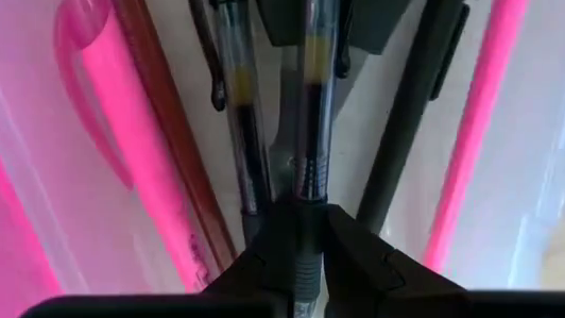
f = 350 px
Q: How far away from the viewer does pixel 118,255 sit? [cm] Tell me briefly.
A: Estimated at 11.4 cm.
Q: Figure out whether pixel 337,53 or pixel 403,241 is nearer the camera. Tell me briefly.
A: Should be pixel 337,53.
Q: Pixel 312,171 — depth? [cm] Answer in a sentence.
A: The depth is 9.2 cm.
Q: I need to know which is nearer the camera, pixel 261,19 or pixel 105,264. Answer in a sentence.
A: Pixel 261,19 is closer.
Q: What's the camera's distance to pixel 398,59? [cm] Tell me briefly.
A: Maybe 10.4 cm.
